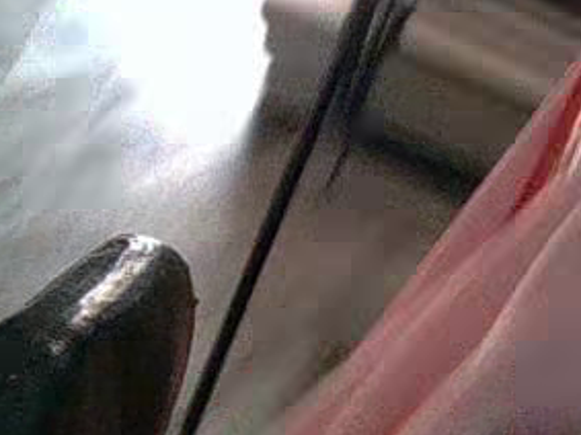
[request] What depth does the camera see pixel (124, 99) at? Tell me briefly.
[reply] 1.32 m from the camera.
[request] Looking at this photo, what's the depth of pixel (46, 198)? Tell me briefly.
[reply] I'd estimate 1.11 m.
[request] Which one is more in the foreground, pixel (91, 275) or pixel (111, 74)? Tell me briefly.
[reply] Pixel (91, 275) is in front.
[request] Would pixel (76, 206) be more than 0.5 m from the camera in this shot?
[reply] yes
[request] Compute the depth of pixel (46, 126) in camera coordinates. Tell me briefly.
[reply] 1.22 m from the camera.
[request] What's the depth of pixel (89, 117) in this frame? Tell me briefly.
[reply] I'd say 1.26 m.
